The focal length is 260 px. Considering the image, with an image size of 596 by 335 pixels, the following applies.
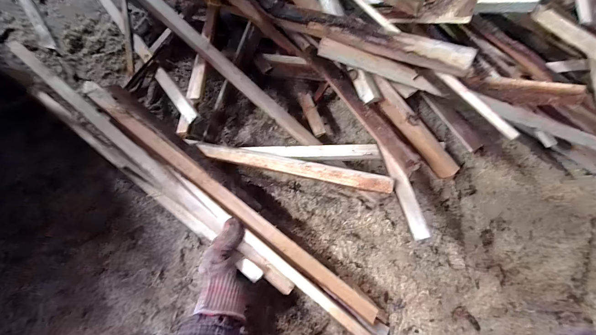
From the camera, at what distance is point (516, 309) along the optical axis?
0.37 meters

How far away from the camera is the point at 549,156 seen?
0.43 metres

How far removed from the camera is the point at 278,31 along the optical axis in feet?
1.14

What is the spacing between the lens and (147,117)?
0.40m

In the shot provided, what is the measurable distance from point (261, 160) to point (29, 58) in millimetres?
388

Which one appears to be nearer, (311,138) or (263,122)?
(311,138)

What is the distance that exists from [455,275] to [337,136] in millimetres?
279

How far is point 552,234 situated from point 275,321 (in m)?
0.46

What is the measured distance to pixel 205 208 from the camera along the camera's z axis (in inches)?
14.74

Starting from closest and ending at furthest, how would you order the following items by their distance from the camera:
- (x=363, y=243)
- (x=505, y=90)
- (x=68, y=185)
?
1. (x=505, y=90)
2. (x=363, y=243)
3. (x=68, y=185)

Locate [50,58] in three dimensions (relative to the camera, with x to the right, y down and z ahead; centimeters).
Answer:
(-50.8, -22.3, 53.0)

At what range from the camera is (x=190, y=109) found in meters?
0.38

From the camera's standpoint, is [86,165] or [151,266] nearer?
[151,266]

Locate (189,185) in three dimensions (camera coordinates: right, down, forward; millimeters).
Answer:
(-159, 26, 377)

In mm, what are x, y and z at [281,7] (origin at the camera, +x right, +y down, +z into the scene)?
(-21, -204, 328)

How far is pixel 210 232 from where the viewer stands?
37.2cm

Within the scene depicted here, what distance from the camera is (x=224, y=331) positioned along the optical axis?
300mm

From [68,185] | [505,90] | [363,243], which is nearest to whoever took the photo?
[505,90]

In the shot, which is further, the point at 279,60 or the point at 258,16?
the point at 279,60

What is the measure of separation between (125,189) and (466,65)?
53.2cm

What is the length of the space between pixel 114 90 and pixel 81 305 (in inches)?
13.38

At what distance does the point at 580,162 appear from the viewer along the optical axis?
17.04 inches

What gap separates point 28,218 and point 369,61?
58.6 centimetres
